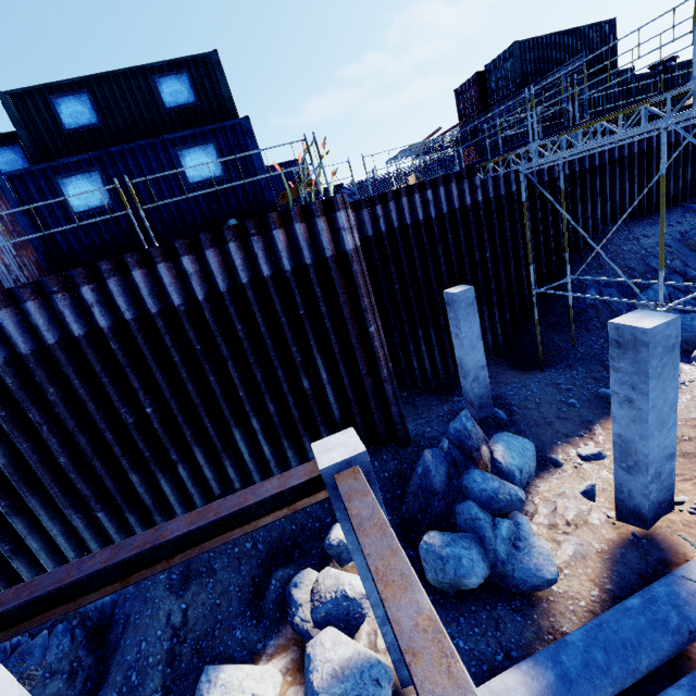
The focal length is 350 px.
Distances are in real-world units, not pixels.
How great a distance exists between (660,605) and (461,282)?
11.0 meters

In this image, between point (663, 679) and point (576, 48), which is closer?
point (663, 679)

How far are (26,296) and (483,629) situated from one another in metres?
10.4

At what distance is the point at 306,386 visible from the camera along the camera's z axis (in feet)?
28.7

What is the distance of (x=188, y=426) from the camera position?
824cm

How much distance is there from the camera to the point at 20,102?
970 centimetres

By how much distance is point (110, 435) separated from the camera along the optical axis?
779 centimetres

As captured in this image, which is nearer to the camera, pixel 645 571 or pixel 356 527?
pixel 356 527

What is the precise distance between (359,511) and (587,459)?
7.81 meters

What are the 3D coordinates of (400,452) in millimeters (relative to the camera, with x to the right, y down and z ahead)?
(1499, 2983, 9891)

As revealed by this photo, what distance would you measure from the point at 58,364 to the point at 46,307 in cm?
121

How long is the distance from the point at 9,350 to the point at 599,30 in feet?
91.6

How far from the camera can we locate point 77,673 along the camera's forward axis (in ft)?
23.2

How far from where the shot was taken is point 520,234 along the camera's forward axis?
13.9 meters

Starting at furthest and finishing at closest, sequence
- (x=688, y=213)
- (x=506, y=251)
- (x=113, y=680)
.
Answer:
(x=688, y=213) → (x=506, y=251) → (x=113, y=680)

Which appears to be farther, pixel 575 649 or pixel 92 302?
pixel 92 302

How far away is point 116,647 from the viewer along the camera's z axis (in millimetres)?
7219

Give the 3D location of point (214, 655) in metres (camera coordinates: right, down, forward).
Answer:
(-2.57, 5.92, 6.71)

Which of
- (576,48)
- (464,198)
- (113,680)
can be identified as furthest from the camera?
(576,48)

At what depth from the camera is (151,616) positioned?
7.10 meters

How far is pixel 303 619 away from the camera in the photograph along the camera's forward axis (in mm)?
6578

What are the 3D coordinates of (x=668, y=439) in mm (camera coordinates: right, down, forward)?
(5256, 1508, 5711)

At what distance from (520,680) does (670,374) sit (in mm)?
4811
